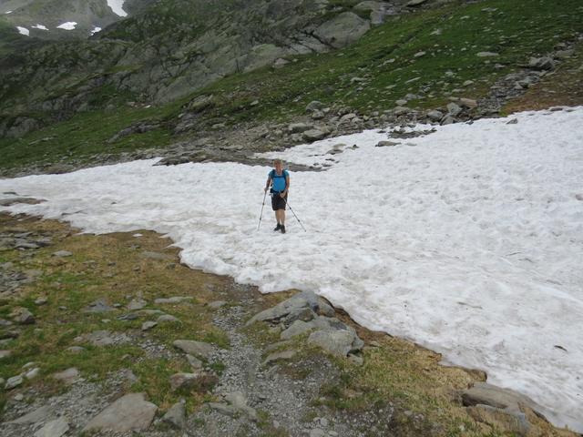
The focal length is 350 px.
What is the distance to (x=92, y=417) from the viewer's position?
5.45 meters

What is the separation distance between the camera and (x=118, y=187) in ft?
82.3

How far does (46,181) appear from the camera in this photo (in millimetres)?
29516

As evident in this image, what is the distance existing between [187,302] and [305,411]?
5.29 metres

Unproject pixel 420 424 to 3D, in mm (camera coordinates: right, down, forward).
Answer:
(2011, 3219, 5395)

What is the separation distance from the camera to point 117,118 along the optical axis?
67.4 meters

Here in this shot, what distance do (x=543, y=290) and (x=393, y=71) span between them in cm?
3734

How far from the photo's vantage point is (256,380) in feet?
21.8

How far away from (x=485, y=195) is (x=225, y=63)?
67273mm

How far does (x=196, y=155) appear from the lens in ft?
101

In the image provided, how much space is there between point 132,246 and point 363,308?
1018 cm

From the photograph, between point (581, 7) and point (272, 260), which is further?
point (581, 7)

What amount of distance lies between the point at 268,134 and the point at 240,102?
15.9 metres

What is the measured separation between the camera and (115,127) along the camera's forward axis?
192ft

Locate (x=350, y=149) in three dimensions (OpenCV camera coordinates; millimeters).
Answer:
(4482, -5246, 26375)

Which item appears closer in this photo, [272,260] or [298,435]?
[298,435]

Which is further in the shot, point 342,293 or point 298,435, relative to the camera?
point 342,293

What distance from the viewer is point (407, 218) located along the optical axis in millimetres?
15336

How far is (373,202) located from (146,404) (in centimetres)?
1425

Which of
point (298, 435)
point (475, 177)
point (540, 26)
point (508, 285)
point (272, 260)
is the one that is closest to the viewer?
point (298, 435)

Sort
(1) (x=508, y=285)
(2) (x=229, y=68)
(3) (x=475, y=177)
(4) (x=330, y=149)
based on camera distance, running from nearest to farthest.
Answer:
(1) (x=508, y=285) → (3) (x=475, y=177) → (4) (x=330, y=149) → (2) (x=229, y=68)

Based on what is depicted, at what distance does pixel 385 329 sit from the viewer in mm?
8594

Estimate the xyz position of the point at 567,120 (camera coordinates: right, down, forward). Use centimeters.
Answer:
(1633, -580, 2048)
